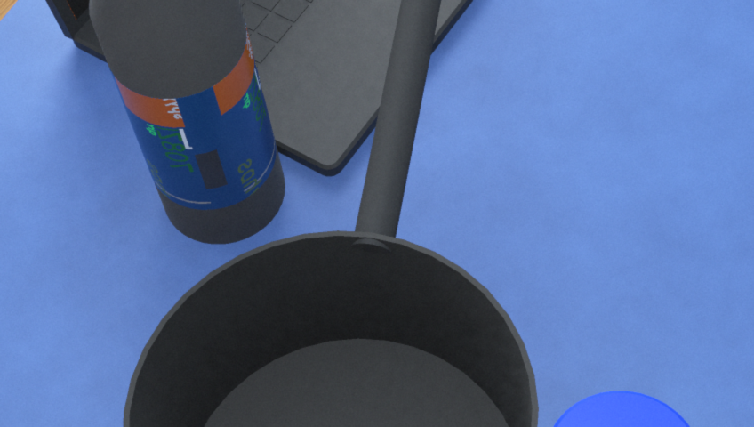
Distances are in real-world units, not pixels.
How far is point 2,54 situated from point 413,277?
36.9 centimetres

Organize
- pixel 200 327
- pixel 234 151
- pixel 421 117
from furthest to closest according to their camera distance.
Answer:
pixel 421 117, pixel 234 151, pixel 200 327

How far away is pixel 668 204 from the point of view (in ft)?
2.956

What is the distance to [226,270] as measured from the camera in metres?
0.771

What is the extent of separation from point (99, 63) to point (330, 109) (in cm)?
16.5

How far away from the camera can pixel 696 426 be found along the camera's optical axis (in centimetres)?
82.6

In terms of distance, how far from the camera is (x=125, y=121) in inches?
38.07

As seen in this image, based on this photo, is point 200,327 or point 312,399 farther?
point 312,399

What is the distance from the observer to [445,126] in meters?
0.944

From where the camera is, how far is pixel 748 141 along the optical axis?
919 mm

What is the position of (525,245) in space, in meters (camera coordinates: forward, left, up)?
(0.895, -0.088, -0.019)

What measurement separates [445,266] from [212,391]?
163mm

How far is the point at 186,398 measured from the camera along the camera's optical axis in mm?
811

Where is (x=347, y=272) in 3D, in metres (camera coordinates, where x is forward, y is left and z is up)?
(0.805, 0.016, -0.031)

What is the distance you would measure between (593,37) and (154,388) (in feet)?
1.250

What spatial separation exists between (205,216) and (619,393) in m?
0.297

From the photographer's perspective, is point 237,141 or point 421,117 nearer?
point 237,141

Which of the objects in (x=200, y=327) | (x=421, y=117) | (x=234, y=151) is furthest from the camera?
(x=421, y=117)

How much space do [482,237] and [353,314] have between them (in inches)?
4.08

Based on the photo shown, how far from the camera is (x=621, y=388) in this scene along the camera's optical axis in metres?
0.842

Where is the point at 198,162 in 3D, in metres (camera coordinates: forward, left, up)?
(0.836, 0.099, 0.028)

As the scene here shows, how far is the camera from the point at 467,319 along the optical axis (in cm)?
79.2

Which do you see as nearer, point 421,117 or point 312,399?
point 312,399
